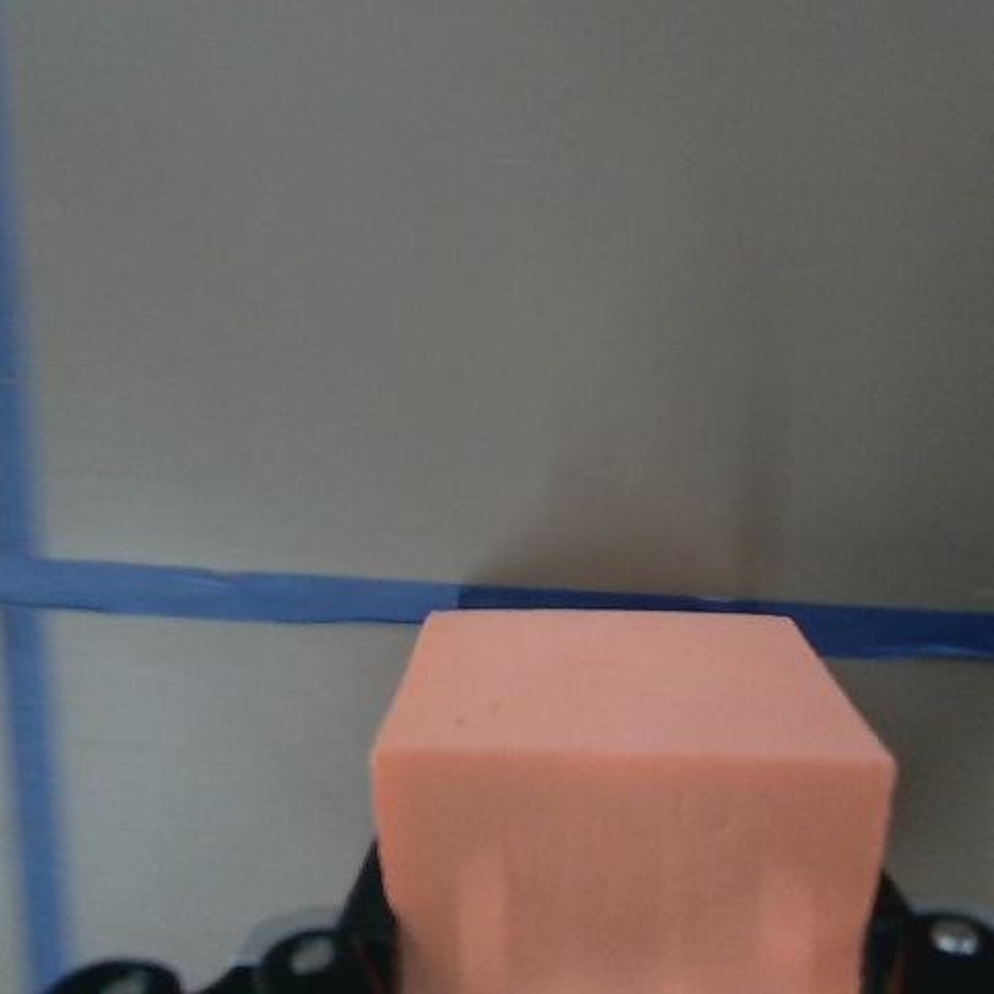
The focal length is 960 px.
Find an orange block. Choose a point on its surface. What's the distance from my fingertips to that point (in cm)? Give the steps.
Where the fingertips would meet: pixel (606, 846), depth ≈ 16.0 cm
Orange block: pixel (634, 802), depth ≈ 11.0 cm
Ahead = object depth - fingertip depth = 11.0 - 16.0 = -5.0 cm
Right of the fingertips ≈ -0.1 cm
Down from the fingertips ≈ -2.3 cm
Distance = √(ahead² + right² + down²) = √((-5.0)² + (-0.1)² + (-2.3)²) = 5.5 cm
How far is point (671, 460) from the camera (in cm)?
16.9
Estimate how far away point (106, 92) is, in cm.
16.5
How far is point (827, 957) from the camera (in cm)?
11.6
